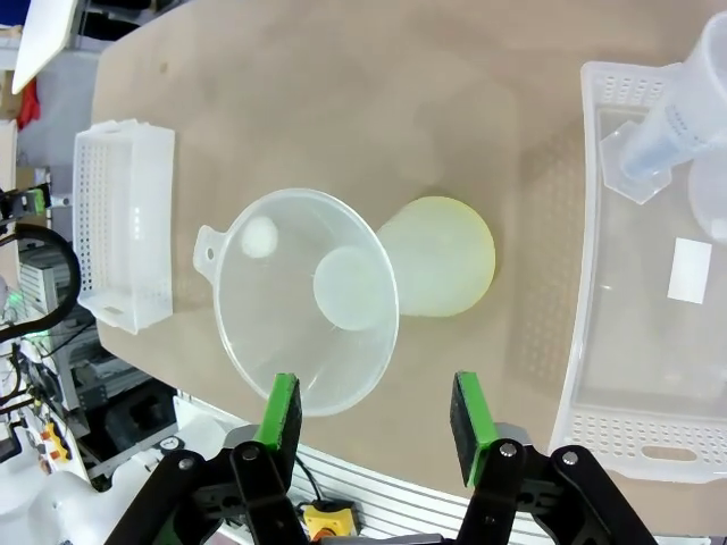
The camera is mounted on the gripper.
Operator: If you stretched a string from pixel [558, 273] straight to the funnel at [308, 300], how long would it be?
Robot: About 216 millimeters.
Operator: Camera-to-funnel at [308, 300] range?
Robot: About 224 millimeters.
Operator: What is the distance between the camera and pixel [553, 27]?
Robot: About 280 millimeters.
Operator: Can you tell me which is farther away, pixel [326, 144] or pixel [558, 273]?
Robot: Pixel [326, 144].
